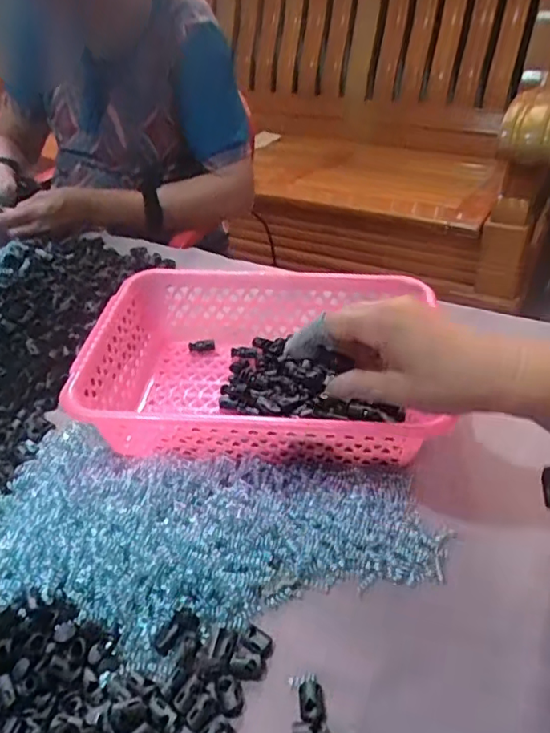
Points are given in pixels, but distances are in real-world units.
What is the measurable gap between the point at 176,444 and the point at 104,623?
14.4 centimetres

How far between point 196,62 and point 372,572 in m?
0.84

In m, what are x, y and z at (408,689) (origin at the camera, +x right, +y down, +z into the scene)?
(0.083, 0.201, 0.353)

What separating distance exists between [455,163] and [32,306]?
145.0 centimetres

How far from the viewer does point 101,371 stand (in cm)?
50.2

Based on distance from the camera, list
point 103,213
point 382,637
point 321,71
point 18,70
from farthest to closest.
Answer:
point 321,71, point 18,70, point 103,213, point 382,637

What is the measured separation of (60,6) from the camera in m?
0.93

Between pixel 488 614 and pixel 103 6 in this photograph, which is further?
pixel 103 6

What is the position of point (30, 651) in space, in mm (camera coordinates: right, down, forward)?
(-151, 176, 351)

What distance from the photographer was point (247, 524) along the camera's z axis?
0.41m

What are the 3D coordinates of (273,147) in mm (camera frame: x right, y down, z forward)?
(-4, -797, 2069)

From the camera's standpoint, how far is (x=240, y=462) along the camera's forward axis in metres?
0.47

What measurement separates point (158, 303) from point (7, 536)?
27.2 cm

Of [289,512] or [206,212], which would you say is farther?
[206,212]

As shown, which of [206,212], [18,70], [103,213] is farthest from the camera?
[18,70]

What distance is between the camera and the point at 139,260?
77.5 cm

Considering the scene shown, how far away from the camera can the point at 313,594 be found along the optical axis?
391mm

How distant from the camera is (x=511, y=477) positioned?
474 mm

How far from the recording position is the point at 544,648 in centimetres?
35.8

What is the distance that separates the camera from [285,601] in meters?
0.39

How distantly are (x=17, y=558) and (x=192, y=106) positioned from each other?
0.83 meters

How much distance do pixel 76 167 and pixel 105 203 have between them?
0.22 metres

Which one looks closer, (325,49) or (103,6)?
(103,6)
